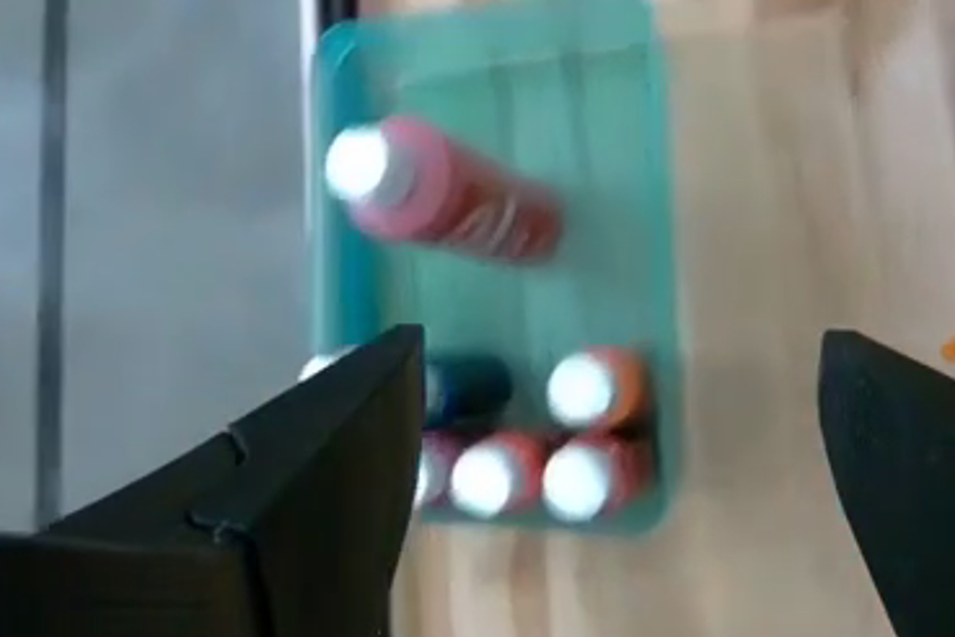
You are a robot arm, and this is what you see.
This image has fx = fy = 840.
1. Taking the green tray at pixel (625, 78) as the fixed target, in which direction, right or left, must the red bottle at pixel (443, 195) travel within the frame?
Right
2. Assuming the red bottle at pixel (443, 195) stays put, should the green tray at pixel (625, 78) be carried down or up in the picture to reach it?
Down
